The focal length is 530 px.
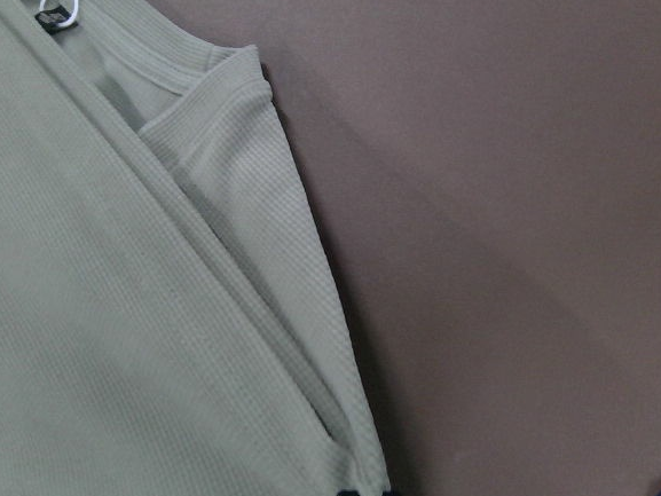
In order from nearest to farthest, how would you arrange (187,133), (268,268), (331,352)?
(331,352)
(268,268)
(187,133)

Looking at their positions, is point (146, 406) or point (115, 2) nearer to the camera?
point (146, 406)

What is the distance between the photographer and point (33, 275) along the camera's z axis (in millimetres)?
224

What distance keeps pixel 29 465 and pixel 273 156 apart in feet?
0.53

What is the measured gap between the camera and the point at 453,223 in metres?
0.20

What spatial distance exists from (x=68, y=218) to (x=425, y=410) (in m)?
0.16

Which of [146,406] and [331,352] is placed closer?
[331,352]

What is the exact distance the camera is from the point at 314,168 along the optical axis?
21.2 centimetres

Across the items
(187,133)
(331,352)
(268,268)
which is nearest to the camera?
(331,352)

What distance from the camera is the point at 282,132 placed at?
21.1 cm

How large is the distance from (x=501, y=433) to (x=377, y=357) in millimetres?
52

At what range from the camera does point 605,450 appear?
19.1cm

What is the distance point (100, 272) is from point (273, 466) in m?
0.10

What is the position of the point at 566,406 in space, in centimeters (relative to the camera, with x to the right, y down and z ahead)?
(8.6, 5.7, 19.4)

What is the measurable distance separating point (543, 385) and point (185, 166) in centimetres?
16.2

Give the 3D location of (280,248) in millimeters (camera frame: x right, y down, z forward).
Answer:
(-18, 0, 194)

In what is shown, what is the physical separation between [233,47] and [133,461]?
0.17 m

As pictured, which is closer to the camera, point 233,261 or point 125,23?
point 233,261

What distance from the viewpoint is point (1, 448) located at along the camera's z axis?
221 millimetres

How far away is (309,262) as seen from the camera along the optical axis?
0.19 m

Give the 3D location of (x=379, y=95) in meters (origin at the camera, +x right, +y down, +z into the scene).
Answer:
(0.020, -0.060, 0.209)

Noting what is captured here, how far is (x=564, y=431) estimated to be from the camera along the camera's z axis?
194mm

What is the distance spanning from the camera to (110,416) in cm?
20.5
